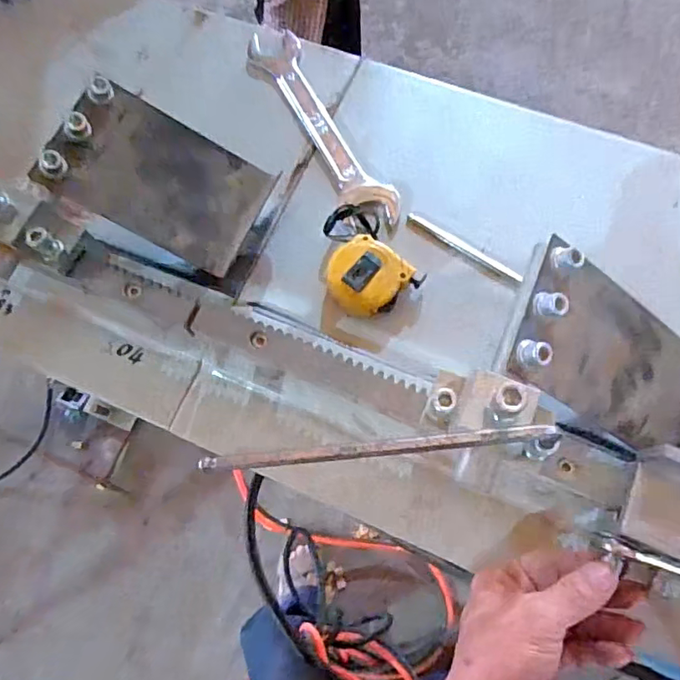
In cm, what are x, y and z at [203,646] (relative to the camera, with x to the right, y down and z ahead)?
(-28.5, 63.9, 116.1)

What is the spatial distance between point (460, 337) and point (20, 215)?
0.338 m

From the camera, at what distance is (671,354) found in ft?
1.351

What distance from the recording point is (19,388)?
1302 millimetres

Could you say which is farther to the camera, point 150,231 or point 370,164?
point 370,164

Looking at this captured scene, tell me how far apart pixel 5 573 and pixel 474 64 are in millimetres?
1755

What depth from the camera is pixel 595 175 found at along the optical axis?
491 millimetres

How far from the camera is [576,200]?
1.592ft

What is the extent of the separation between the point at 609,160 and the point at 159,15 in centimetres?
47.3

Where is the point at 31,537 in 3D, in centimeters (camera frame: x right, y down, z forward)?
(-69.1, 44.2, 124.6)

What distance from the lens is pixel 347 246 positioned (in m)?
0.451

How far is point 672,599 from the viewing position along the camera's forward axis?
0.390 m

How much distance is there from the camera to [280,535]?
1187 millimetres

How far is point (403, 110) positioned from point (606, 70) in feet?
4.419

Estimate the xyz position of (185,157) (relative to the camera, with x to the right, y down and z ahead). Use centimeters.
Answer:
(-12.1, -14.4, 43.8)

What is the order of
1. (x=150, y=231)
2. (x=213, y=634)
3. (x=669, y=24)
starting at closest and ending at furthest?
(x=150, y=231), (x=213, y=634), (x=669, y=24)

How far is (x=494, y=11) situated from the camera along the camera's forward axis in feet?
5.414

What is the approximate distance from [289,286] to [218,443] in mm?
144

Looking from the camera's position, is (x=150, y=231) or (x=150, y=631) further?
(x=150, y=631)

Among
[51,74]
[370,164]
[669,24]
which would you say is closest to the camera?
[370,164]

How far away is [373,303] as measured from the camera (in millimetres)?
443

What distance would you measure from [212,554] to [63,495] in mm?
376

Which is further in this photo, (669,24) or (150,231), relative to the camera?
(669,24)
